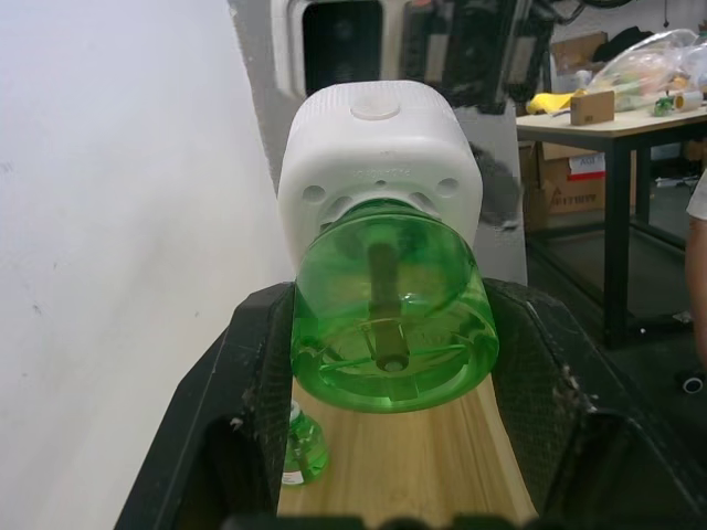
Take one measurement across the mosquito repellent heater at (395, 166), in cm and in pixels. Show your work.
Real size ~ 4.8 cm
Edges: (279, 180), (472, 157)
Apparent size = sqrt((472 - 279)**2 + (180 - 157)**2) = 194 px
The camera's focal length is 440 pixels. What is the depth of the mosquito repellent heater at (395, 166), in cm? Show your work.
Depth = focal length * real size / apparent size = 440 * 4.8 / 194 = 10.9 cm
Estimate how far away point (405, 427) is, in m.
0.344
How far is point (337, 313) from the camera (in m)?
0.082
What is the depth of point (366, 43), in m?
0.174
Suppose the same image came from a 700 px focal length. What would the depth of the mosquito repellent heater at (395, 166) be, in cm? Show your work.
Depth = focal length * real size / apparent size = 700 * 4.8 / 194 = 17.3 cm
